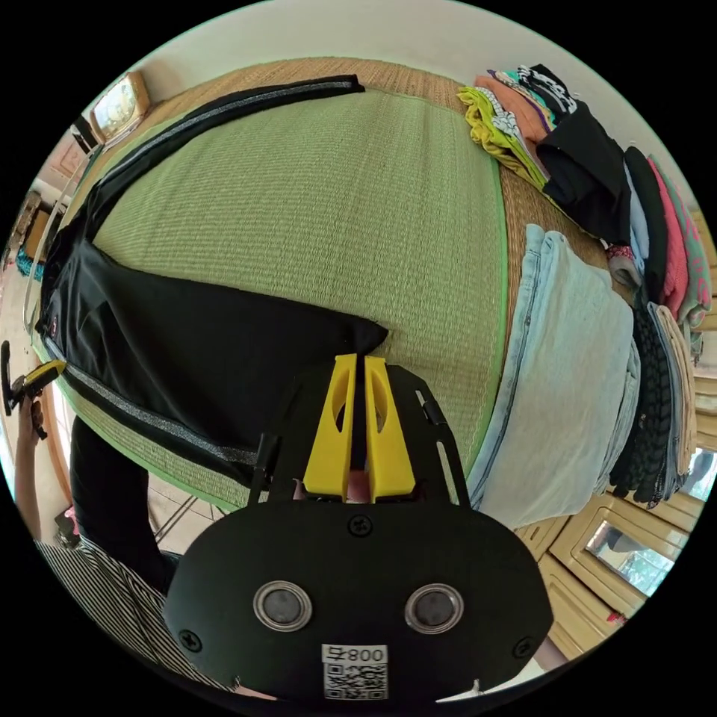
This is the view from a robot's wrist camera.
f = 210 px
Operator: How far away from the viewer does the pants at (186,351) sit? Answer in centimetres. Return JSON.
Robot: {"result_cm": 14.4}
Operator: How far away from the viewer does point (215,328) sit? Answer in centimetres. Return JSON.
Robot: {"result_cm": 14.7}
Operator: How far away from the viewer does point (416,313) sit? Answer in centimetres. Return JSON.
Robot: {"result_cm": 16.4}
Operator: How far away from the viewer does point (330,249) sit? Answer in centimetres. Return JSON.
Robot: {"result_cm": 15.7}
